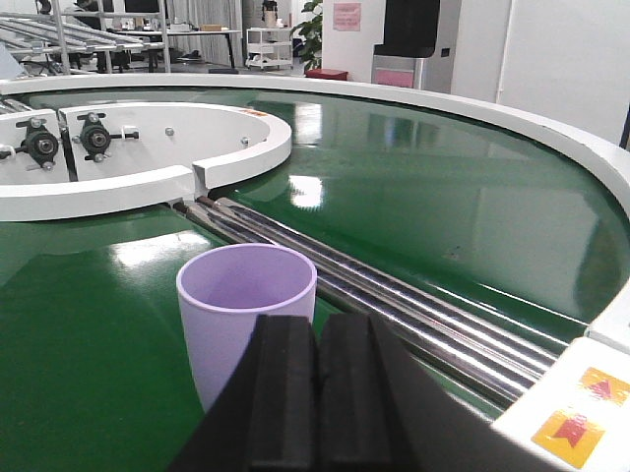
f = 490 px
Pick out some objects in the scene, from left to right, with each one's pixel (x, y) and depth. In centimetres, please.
1. black valve wheel: [41, 145]; 97.0 cm
2. black valve wheel: [94, 138]; 103.7 cm
3. light purple cup: [222, 291]; 30.6 cm
4. metal rail: [501, 366]; 36.1 cm

